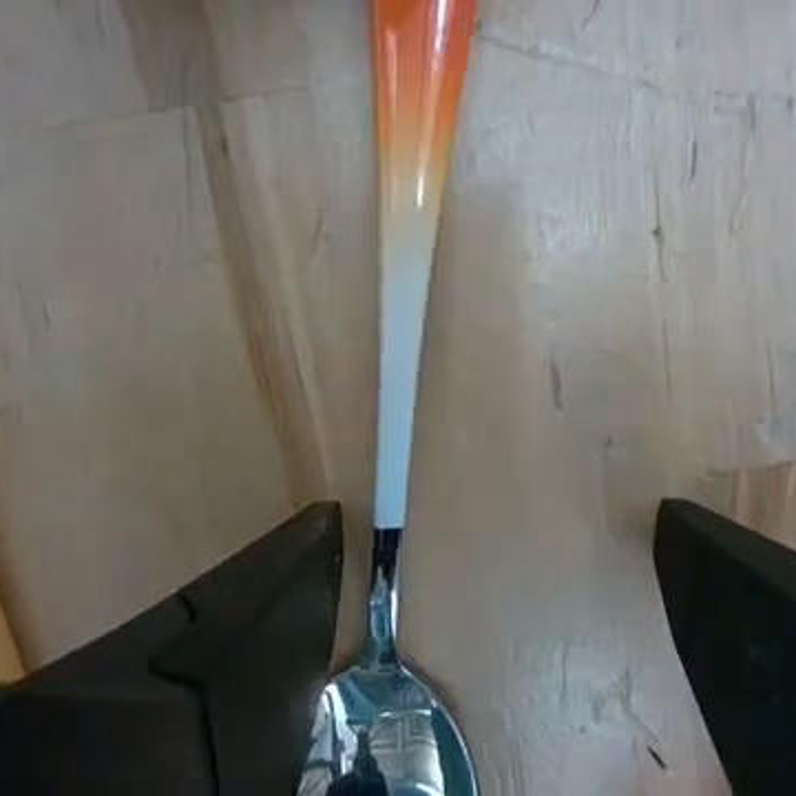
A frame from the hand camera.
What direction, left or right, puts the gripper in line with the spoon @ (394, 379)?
left
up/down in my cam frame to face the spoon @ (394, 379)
up
